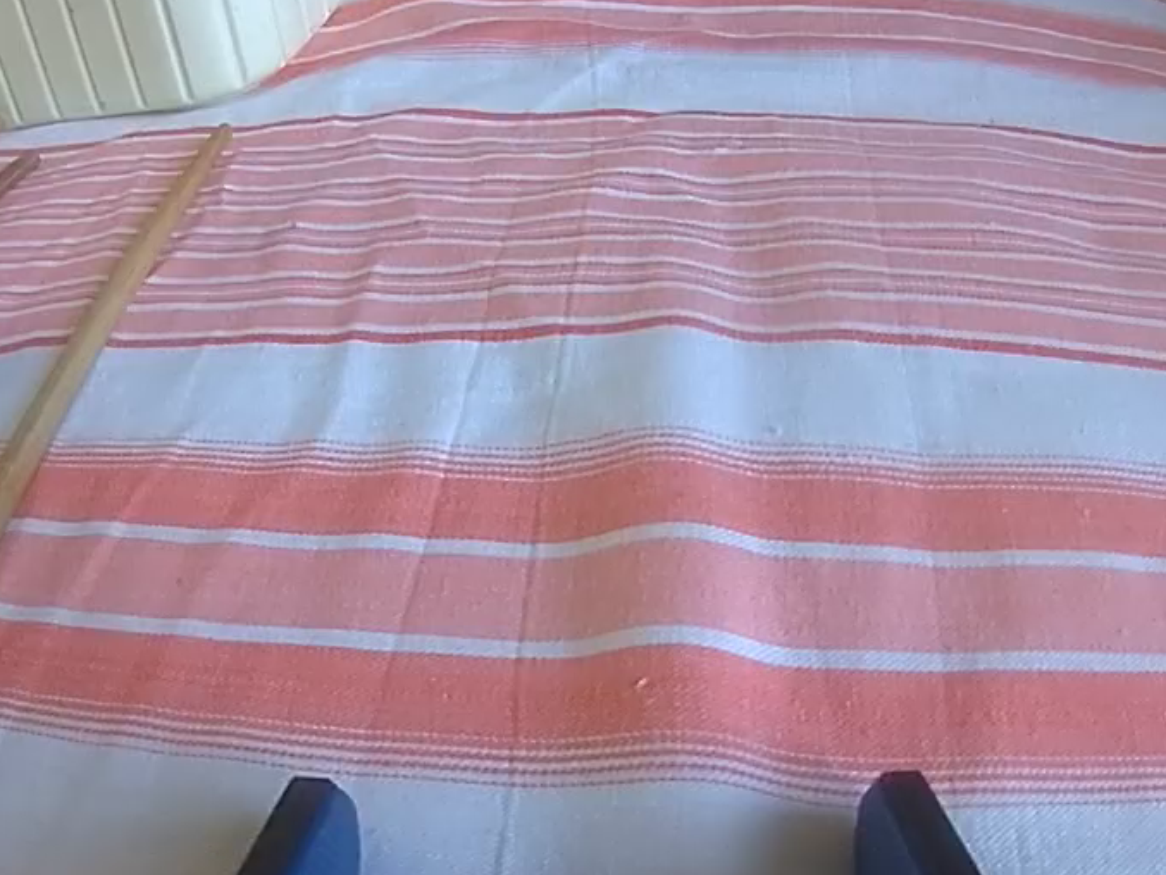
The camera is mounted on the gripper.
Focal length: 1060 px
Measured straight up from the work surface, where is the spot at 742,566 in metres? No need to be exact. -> 0.00 meters.
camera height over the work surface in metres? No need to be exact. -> 0.12 meters.
